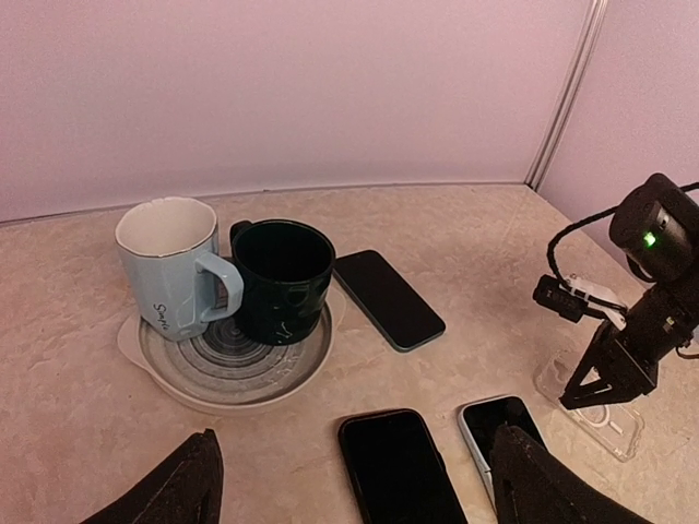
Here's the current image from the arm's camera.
If objects are stored in an array ordered by image column, with index 0 at the left, which gets index 0: the dark green mug or the black phone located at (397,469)?
Answer:
the dark green mug
Turning the picture a quarter turn clockwise, is the dark green mug then below or above the black phone?
Answer:
above
